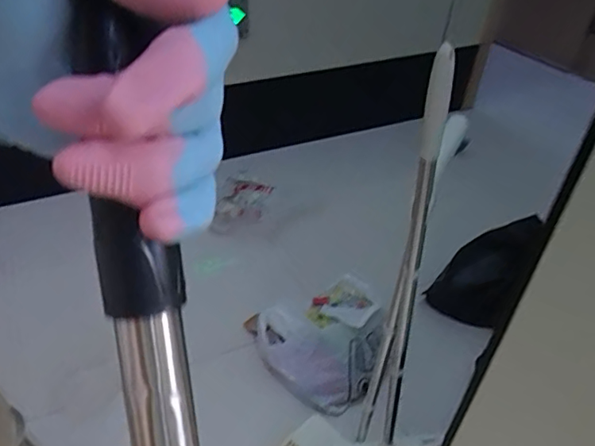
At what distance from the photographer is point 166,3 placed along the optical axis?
6.36 inches

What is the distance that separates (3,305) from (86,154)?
1426 millimetres

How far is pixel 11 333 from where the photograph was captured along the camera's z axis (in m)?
1.35

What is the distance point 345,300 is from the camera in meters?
1.35

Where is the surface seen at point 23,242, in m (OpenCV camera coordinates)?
(-0.770, 0.055, 1.470)

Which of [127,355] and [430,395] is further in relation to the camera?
[430,395]

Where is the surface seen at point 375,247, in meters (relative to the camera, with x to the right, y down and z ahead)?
(0.214, 0.067, 1.517)

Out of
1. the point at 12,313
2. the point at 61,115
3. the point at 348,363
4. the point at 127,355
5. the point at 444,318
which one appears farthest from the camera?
the point at 444,318

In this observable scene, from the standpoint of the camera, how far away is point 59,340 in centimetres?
138.0

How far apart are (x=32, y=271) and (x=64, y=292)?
0.358 ft

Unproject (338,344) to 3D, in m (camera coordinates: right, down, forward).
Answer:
(0.095, 0.281, 1.262)

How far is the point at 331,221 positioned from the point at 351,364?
1.666 feet

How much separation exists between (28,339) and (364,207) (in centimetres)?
100.0

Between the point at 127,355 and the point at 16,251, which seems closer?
the point at 127,355

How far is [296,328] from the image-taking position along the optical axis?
129.2cm

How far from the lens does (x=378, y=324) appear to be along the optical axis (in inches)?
49.36

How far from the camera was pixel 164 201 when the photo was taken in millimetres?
171

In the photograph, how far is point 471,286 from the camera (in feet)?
4.75

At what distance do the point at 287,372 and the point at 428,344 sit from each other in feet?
1.50

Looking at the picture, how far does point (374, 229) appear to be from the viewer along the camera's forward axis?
5.157 ft

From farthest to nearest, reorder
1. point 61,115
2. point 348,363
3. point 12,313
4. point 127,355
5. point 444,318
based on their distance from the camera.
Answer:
point 444,318 → point 12,313 → point 348,363 → point 127,355 → point 61,115

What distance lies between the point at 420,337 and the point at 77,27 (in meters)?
1.48
